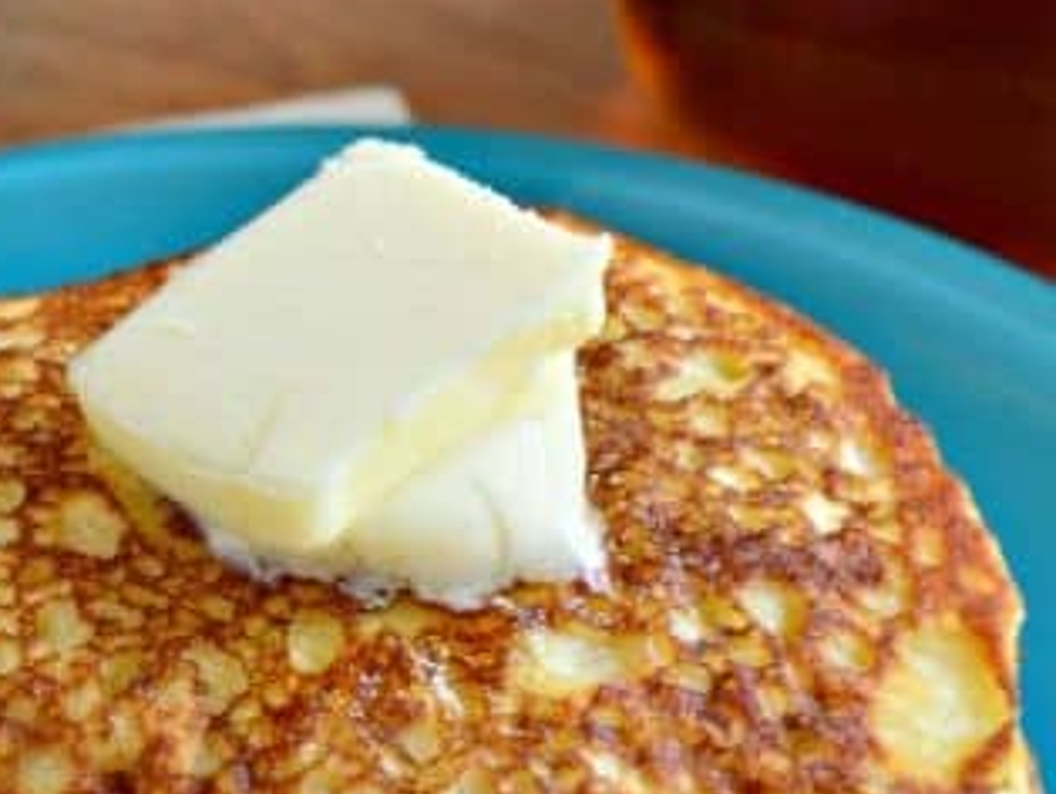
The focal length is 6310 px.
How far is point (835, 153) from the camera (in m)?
0.66
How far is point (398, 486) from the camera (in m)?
0.52
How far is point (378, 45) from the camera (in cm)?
71.2
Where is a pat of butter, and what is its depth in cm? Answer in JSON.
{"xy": [341, 351], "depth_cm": 52.2}
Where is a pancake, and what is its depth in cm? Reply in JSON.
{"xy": [408, 714], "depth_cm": 50.8}
